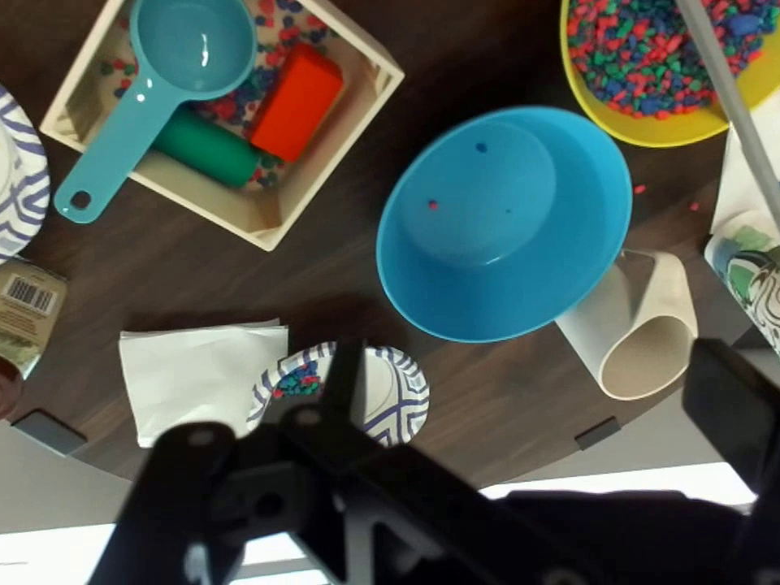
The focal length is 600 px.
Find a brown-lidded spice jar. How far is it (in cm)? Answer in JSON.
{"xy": [6, 334], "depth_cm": 33.3}
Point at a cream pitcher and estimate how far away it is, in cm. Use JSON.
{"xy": [595, 317], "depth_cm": 46.1}
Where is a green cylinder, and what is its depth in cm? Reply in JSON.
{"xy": [210, 145], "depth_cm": 34.8}
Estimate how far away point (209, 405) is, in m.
0.482
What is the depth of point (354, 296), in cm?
47.4
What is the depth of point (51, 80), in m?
0.337
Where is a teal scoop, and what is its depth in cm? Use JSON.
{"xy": [200, 49], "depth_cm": 31.7}
